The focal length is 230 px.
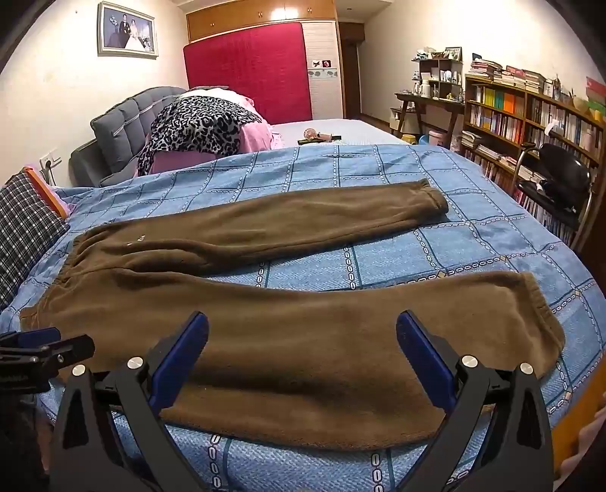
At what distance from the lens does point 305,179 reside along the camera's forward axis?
2.007 ft

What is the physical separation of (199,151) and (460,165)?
1.13 m

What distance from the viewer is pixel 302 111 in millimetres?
3108

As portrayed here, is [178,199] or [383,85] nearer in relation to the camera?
[178,199]

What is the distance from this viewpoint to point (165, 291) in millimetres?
311

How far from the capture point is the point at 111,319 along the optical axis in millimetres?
259

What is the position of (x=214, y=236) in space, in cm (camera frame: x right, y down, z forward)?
(-16.2, -2.2, 41.9)

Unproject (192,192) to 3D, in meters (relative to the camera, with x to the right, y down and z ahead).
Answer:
(-0.318, -0.164, 0.624)

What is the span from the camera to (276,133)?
2.02m

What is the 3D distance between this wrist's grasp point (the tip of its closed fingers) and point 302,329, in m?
0.11

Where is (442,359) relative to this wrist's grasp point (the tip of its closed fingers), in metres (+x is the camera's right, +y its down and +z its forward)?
(0.052, 0.005, -0.061)

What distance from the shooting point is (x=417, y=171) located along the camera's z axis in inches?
23.01

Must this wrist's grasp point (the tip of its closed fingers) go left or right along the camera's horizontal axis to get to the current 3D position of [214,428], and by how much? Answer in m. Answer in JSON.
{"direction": "left", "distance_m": 0.074}

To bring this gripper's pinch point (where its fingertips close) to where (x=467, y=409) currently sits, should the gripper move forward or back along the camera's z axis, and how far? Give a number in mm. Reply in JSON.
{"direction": "back", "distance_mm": 87}

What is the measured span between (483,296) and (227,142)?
3.792 ft

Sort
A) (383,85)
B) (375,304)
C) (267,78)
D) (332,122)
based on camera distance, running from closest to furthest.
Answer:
(375,304) < (332,122) < (267,78) < (383,85)

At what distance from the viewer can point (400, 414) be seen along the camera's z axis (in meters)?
0.14

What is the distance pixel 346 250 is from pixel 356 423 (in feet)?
0.87

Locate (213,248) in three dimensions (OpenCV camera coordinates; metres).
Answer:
(-0.137, 0.001, 0.354)

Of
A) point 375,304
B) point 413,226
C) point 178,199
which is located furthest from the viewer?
point 178,199

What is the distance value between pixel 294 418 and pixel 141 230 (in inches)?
20.51

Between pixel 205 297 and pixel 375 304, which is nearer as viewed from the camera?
pixel 375 304

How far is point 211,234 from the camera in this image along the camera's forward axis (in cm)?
42.5

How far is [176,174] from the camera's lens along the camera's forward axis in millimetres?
676

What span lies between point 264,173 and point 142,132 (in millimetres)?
1499

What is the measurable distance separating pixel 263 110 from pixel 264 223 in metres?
3.31

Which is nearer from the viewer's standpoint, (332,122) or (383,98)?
(332,122)
